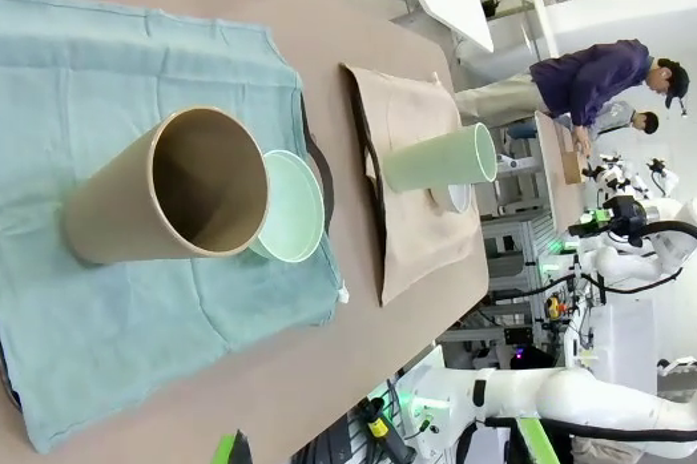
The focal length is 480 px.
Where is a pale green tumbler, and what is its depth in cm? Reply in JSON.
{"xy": [460, 156], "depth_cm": 66.8}
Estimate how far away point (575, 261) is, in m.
2.441
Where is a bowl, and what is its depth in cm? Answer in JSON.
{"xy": [291, 230], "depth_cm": 48.7}
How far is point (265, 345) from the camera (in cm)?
50.7
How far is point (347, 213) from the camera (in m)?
0.656
